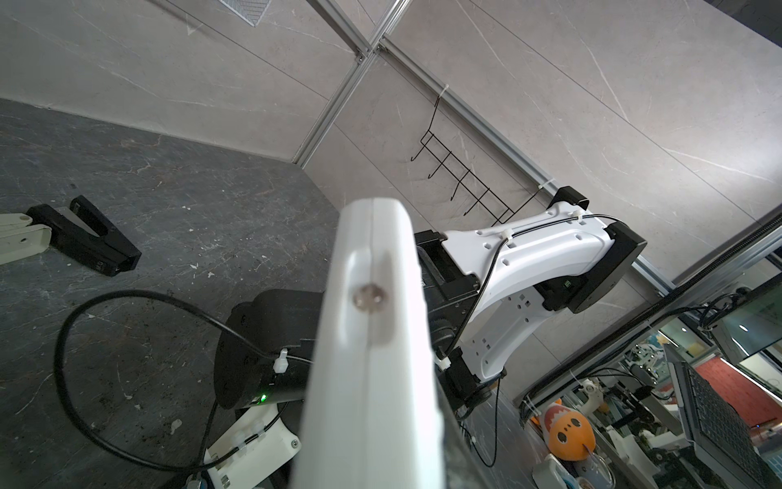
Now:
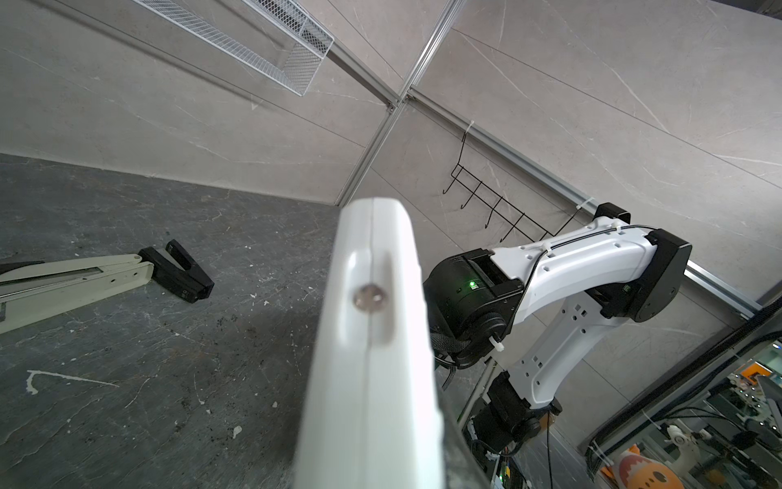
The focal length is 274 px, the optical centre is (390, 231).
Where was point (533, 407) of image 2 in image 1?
[483, 381]
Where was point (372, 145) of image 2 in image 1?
[337, 98]
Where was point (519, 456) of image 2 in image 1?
[468, 417]
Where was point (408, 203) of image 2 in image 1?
[373, 167]
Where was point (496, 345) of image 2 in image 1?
moved
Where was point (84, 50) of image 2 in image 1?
out of view
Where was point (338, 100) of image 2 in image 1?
[299, 39]
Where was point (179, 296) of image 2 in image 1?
[92, 268]
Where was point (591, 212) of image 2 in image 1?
[552, 193]
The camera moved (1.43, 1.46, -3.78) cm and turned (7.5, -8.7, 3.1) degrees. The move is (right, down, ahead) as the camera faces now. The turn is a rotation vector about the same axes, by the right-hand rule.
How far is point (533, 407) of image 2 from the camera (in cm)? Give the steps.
Match in image 1: (483, 381)
Lens distortion: small, but non-square pixels can throw off triangulation
Estimated depth ≈ 43.4 cm
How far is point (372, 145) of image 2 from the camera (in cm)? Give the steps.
Match in image 1: (337, 98)
Lens distortion: small, but non-square pixels can throw off triangulation
Estimated depth ≈ 102.6 cm
